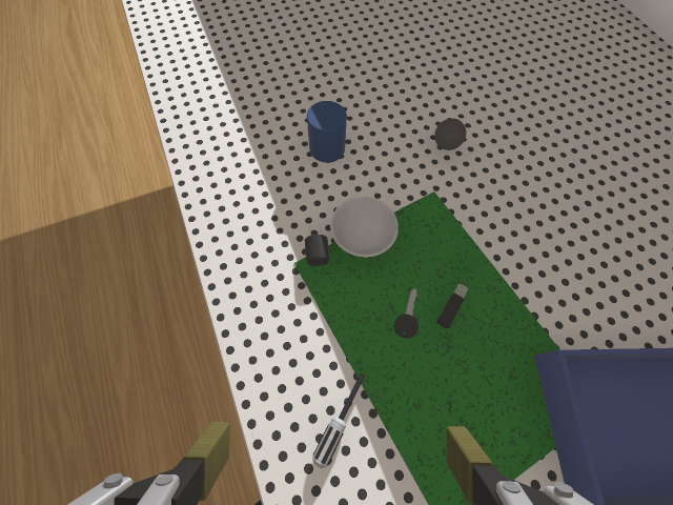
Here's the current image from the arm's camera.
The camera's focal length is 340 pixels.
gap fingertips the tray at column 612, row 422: 37.5 cm
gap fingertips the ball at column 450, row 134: 43.3 cm
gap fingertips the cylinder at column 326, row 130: 37.1 cm
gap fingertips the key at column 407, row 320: 27.0 cm
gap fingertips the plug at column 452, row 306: 28.8 cm
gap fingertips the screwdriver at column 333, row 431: 22.2 cm
